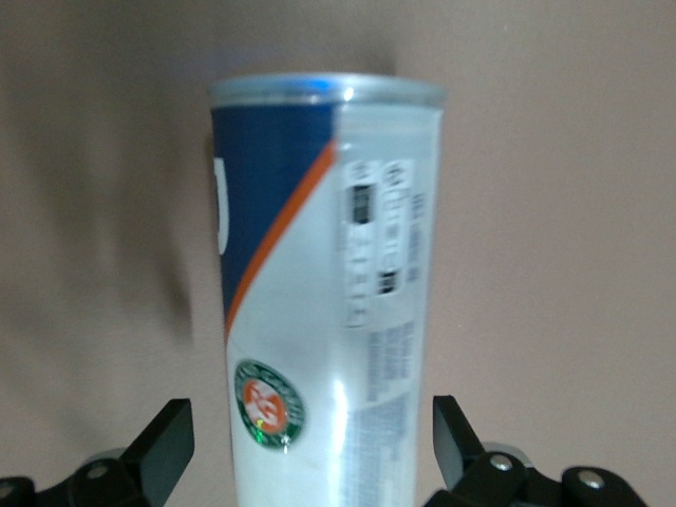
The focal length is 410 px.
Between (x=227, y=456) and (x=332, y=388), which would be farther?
(x=227, y=456)

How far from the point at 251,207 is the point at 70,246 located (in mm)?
96

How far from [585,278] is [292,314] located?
0.165 meters

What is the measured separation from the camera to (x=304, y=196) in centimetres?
11.4

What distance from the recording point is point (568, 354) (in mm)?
219

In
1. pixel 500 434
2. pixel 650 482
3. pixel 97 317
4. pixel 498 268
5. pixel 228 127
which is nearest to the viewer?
pixel 228 127

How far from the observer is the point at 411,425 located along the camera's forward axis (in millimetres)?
155

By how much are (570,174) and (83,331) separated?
0.231 metres

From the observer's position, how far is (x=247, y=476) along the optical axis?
14.4 cm

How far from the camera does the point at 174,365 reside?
0.186 m

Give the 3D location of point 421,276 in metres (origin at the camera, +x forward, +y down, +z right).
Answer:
(0.156, 0.008, 0.031)

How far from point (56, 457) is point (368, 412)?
0.160 m

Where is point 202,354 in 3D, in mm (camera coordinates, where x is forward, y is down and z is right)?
(186, 45, -63)

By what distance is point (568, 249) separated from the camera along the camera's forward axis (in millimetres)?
202

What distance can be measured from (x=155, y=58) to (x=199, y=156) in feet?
0.126

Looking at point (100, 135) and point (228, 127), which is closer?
point (228, 127)

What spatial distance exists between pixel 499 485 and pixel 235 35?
169 millimetres

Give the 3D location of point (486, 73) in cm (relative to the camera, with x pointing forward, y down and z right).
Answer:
(17.3, -7.8, 6.2)

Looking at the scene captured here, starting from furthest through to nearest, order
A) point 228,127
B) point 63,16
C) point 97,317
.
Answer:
point 97,317
point 63,16
point 228,127

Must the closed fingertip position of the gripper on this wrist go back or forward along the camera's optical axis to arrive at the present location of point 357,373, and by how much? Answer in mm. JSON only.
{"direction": "back", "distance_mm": 36}

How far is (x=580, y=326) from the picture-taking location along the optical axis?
215 mm

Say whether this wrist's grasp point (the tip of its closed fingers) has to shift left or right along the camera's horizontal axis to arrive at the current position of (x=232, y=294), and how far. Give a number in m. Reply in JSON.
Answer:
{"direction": "left", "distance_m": 0.023}

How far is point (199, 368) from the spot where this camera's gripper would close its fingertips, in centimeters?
6.0

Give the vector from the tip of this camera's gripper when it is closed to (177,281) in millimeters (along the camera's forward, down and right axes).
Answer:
(11, -48, -59)

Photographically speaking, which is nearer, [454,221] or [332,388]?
[332,388]

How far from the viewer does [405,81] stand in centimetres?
13.2

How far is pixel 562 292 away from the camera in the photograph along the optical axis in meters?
0.208
